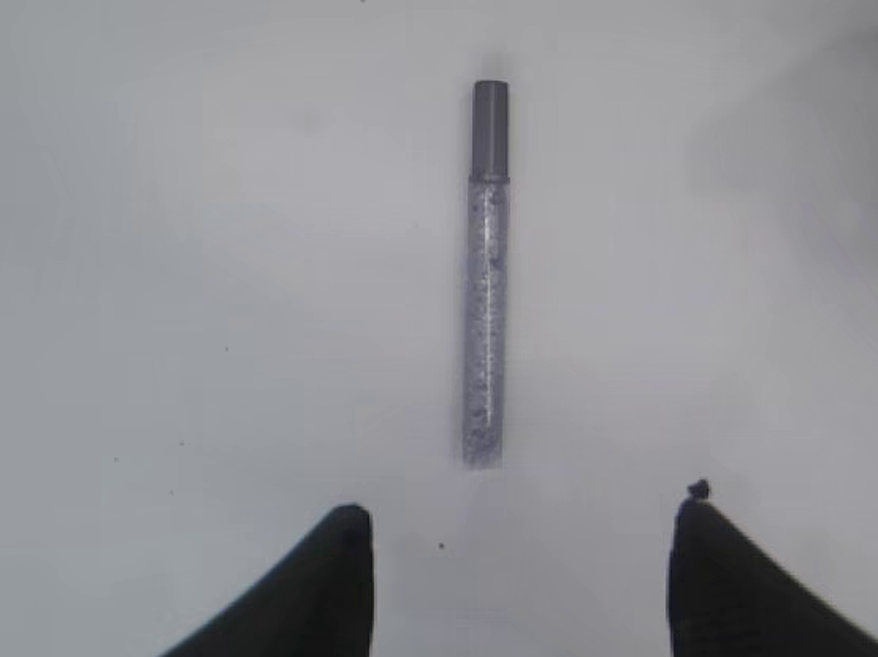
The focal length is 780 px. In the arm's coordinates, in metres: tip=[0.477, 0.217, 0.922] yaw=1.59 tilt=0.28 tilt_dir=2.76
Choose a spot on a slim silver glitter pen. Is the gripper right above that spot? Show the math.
Slim silver glitter pen: at (485, 271)
Spot straight below the gripper: (469, 412)
Gap right in the image ≈ 0.005 m
Gap up in the image ≈ 0.047 m
Image right, in the arm's axes = (cos(yaw), sin(yaw)) = (cos(1.59), sin(1.59)) = (-0.019, 1.000)
Image up, in the arm's axes = (-sin(yaw), cos(yaw)) = (-1.000, -0.019)
Move = gap right × image right + gap up × image up = 0.005 × (-0.019, 1.000) + 0.047 × (-1.000, -0.019) = (-0.047, 0.004) m
Target = tip + move = (0.477, 0.217) + (-0.047, 0.004) = (0.430, 0.221) m
Distance to move = √((-0.047)² + 0.004²) = 0.047 m
Lined up (within 0.02 m)? 0.047 ≥ 0.02, so no
